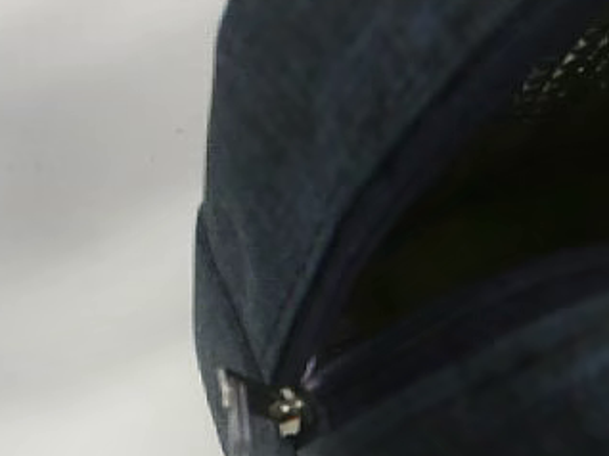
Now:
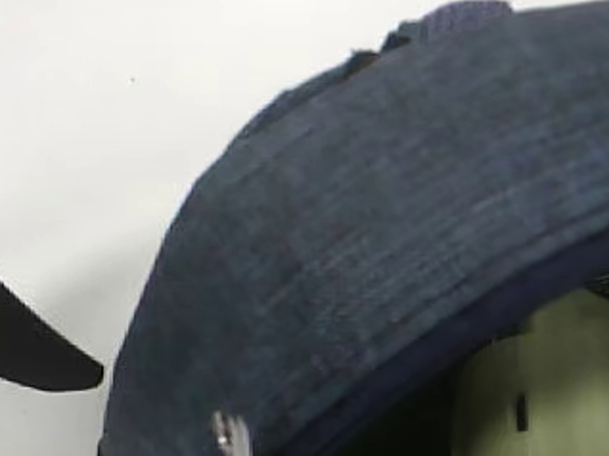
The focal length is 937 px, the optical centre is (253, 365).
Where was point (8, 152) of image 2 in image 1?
out of view
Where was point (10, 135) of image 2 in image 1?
out of view
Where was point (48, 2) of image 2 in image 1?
out of view
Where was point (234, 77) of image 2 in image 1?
out of view
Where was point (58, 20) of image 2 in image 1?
out of view
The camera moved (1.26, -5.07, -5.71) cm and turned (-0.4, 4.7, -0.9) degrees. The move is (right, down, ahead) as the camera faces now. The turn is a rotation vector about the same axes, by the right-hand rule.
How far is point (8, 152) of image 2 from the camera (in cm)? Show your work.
In image 1: out of view, so can't triangulate
Depth ~ 39.4 cm
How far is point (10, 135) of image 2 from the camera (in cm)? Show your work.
In image 1: out of view, so can't triangulate
Depth ~ 39.9 cm
